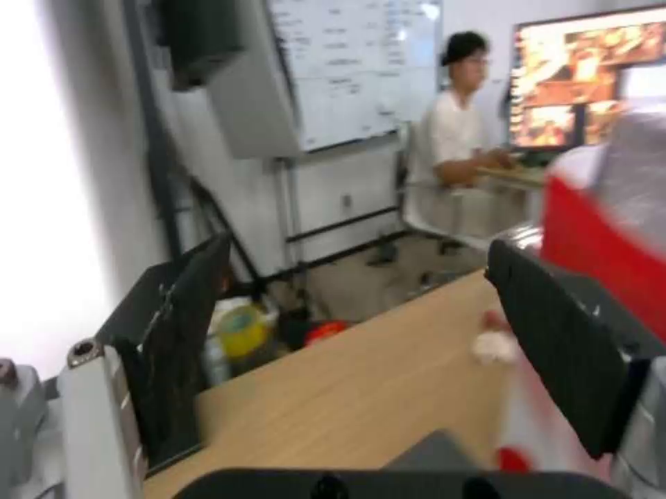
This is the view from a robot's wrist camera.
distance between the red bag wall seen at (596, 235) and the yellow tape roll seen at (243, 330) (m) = 0.790
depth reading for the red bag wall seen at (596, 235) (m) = 0.199
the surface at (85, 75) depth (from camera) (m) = 0.561
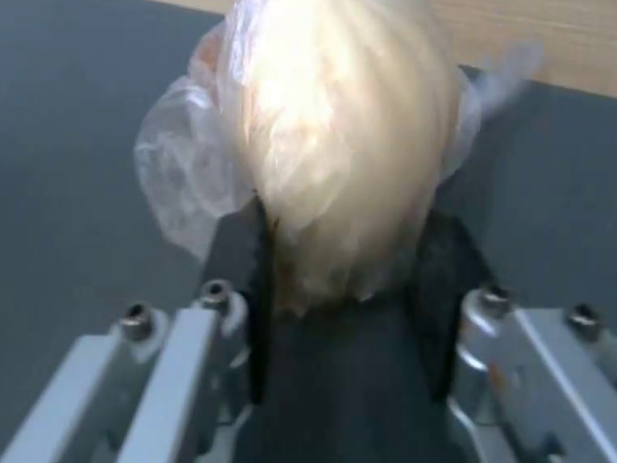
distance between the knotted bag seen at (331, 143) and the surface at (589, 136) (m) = 0.135
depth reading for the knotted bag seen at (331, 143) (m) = 0.096
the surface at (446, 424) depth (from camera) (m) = 0.097
